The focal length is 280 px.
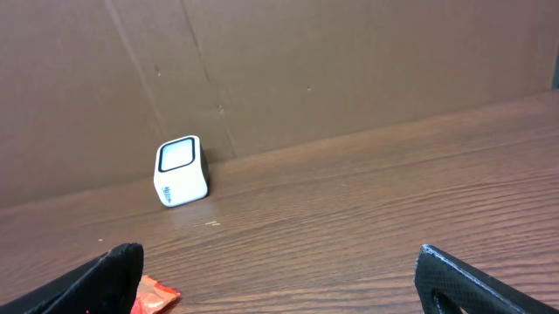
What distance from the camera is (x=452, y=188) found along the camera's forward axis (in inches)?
15.02

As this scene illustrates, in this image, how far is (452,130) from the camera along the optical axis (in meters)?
0.52

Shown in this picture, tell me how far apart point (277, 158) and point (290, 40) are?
0.24m

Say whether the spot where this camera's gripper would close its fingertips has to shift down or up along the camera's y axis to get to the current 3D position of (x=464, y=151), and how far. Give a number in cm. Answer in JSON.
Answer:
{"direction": "up", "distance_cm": 4.2}

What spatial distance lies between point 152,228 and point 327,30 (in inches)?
19.02

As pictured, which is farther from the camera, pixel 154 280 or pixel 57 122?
pixel 57 122

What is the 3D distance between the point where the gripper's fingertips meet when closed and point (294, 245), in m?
0.28

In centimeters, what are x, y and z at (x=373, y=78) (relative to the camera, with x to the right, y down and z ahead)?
(19.6, -15.8, 57.3)

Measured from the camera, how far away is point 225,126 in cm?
63.6

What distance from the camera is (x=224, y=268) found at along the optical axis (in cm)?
35.7

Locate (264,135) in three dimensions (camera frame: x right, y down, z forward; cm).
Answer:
(-2.9, -4.5, 64.0)

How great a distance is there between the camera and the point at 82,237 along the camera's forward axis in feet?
1.69

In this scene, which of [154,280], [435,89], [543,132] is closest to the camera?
[154,280]

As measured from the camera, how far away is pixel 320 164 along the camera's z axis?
21.07 inches

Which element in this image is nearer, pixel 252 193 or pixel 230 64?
pixel 252 193

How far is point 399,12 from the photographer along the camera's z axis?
520mm

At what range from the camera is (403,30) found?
0.53 metres

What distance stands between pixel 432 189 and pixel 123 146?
0.65 m

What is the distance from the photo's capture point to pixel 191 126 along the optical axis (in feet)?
2.10

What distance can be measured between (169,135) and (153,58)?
0.17m

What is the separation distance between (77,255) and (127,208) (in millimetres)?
127

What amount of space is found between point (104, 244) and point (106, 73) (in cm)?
35.5

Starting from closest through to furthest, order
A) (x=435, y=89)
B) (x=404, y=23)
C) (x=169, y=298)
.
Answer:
(x=169, y=298) → (x=404, y=23) → (x=435, y=89)

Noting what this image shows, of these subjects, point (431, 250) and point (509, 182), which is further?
point (509, 182)

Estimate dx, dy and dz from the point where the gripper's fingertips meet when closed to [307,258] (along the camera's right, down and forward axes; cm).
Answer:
(3.7, 8.8, 24.2)

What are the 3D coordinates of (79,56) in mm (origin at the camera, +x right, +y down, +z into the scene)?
(-413, -208, 585)

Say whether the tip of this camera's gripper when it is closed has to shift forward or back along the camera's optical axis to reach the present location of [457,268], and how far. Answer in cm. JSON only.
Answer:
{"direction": "back", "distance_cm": 2.1}
